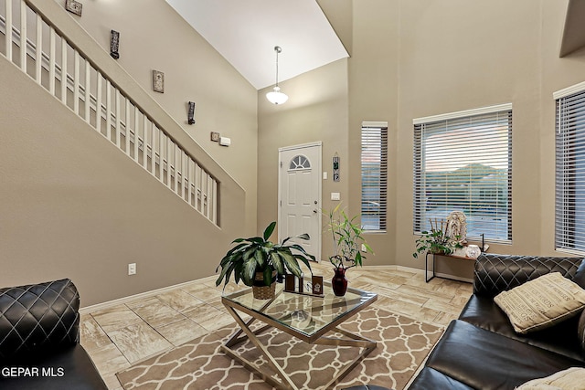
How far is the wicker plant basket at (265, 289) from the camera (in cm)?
199.7
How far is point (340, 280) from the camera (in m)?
2.090
